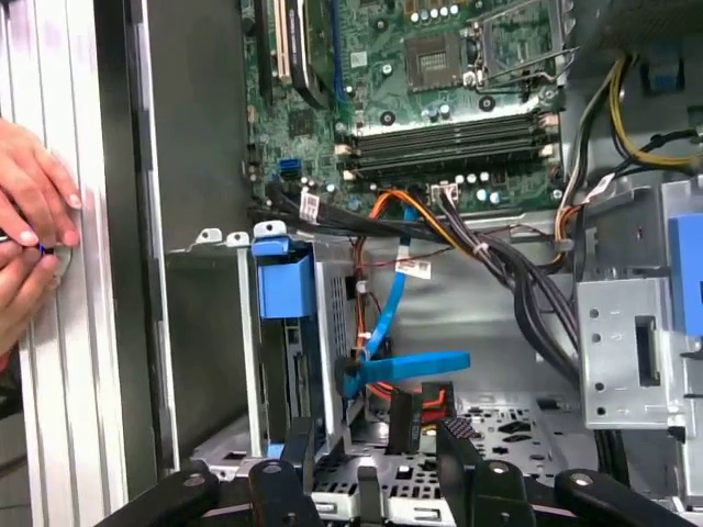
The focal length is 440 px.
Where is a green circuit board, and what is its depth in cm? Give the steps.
Position in the image: (406, 55)
Edges: (248, 106), (555, 106)
Size in the image = 555 − 248 = 307 px
Actual size ≈ 23.9 cm
Distance from the camera = focal length × actual size / size in the image = 440 × 23.9 / 307 = 34.3 cm
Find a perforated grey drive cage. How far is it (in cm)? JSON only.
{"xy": [609, 24], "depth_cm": 24.6}
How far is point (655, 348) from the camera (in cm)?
17.2
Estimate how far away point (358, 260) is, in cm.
29.1
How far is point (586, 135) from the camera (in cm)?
30.4
